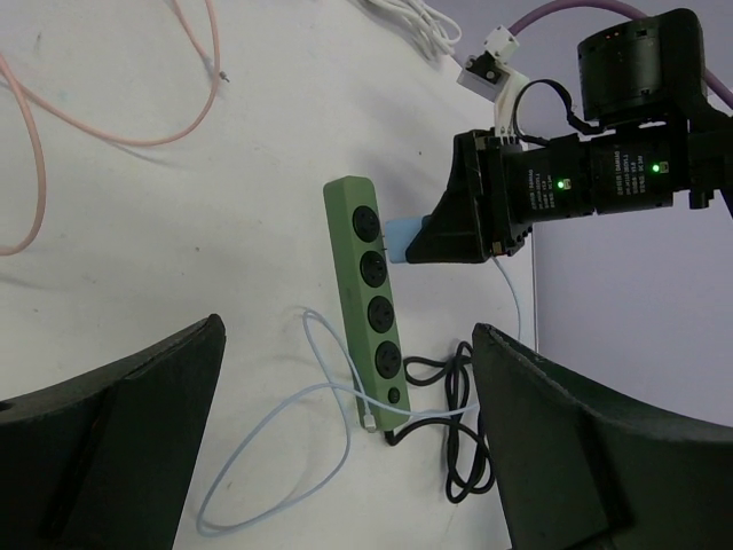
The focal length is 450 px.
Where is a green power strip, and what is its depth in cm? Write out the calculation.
Location: (357, 243)
Opposite edges: (347, 178), (383, 402)
Span in the image = √((383 − 347)² + (402 − 178)²) = 227 px
Real span ≈ 21.7 cm
Depth = focal length × real span ÷ span in the image = 450 × 21.7 ÷ 227 = 43.0 cm
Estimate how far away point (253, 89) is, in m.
0.40
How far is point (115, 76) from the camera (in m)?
0.31
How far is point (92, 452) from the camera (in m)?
0.08
